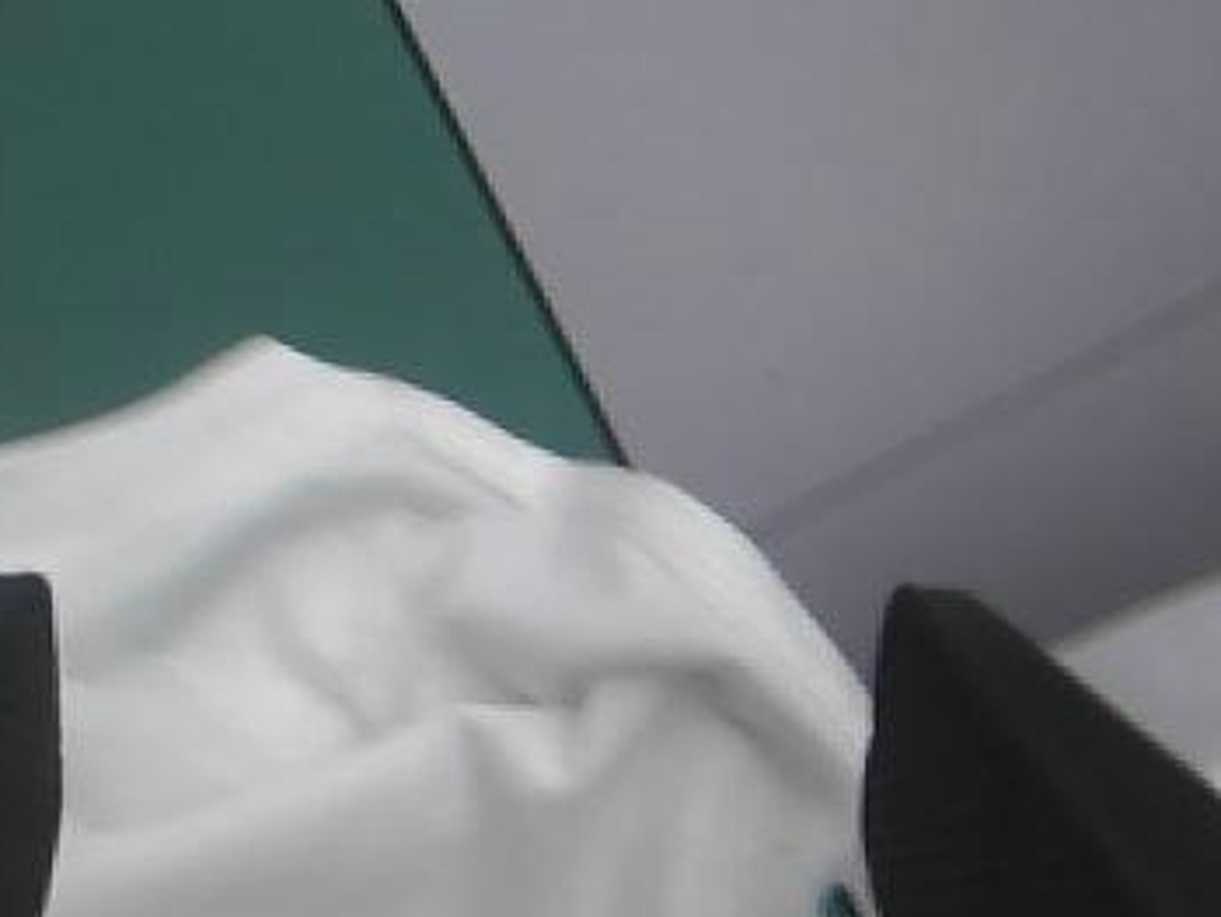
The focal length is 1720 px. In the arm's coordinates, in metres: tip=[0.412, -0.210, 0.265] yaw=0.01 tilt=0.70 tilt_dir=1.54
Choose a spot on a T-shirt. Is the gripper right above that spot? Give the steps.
T-shirt: pixel (385, 894)
Spot straight below the gripper: (403, 793)
Offset right in the image ≈ -0.003 m
Offset up in the image ≈ -0.017 m
Image right, in the arm's axes = (cos(yaw), sin(yaw)) = (cos(0.01), sin(0.01)) = (1.000, 0.010)
Image up, in the arm's axes = (-sin(yaw), cos(yaw)) = (-0.010, 1.000)
Move = offset right × image right + offset up × image up = -0.003 × (1.000, 0.010) + (-0.017) × (-0.010, 1.000) = (-0.003, -0.017) m
Goal = tip + move = (0.412, -0.210) + (-0.003, -0.017) = (0.409, -0.227) m
Length of the move = √((-0.003)² + (-0.017)²) = 0.017 m
Lined up (within 0.02 m)? 0.017 < 0.02, so yes
